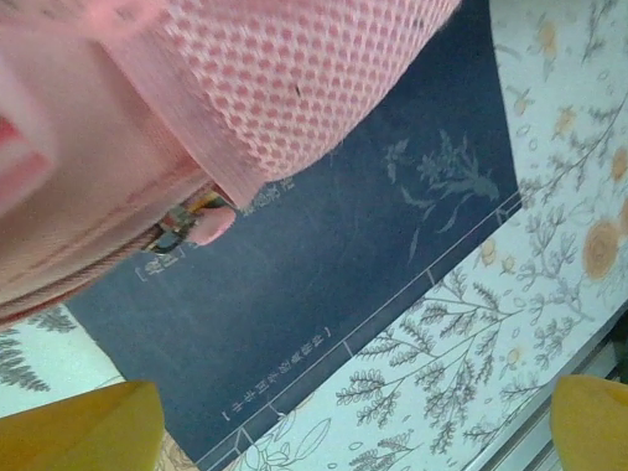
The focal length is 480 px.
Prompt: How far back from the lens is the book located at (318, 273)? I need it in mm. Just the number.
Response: 184

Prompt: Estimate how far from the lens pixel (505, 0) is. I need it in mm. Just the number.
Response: 223

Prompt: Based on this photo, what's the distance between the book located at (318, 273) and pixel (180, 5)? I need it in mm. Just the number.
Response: 120

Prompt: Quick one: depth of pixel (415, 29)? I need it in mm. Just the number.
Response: 106

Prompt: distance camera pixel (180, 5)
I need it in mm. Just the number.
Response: 78

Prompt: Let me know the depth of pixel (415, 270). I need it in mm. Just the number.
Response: 204

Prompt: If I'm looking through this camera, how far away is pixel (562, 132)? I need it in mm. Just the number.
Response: 258

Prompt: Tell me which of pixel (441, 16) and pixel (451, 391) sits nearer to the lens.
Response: pixel (441, 16)

